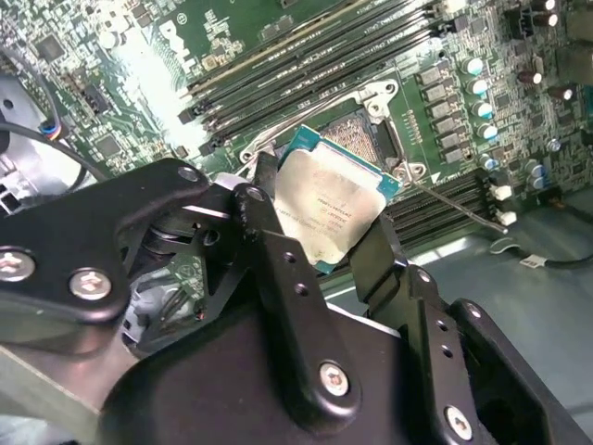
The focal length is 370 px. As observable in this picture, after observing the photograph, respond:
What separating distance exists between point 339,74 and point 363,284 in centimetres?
12.8

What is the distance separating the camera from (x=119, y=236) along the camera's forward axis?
7.5 centimetres

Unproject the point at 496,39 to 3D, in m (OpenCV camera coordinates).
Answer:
(0.112, -0.101, 0.202)

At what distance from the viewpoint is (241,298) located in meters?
0.091

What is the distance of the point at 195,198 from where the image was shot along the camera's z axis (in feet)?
0.330

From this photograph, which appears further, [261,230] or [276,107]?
[276,107]

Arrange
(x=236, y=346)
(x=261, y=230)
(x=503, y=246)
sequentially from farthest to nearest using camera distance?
(x=503, y=246) → (x=261, y=230) → (x=236, y=346)

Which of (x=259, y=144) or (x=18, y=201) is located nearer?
(x=259, y=144)

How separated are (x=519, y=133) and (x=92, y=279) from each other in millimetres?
250

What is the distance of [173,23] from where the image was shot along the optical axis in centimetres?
19.7

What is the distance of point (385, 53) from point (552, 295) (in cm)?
16.4

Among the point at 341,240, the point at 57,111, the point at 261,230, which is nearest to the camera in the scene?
the point at 261,230

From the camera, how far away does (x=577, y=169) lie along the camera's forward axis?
0.240m

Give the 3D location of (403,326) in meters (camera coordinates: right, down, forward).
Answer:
(0.029, 0.029, 0.099)

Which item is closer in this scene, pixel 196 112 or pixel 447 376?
pixel 447 376

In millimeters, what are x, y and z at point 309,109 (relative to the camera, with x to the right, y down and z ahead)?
(9, -66, 219)

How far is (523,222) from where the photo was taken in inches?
9.88

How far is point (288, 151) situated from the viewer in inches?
5.24

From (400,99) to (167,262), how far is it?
0.569ft

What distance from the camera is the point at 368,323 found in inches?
3.63

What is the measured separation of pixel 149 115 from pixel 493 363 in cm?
21.3

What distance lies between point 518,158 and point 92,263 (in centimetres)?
25.4

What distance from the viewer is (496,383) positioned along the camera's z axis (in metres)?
0.096
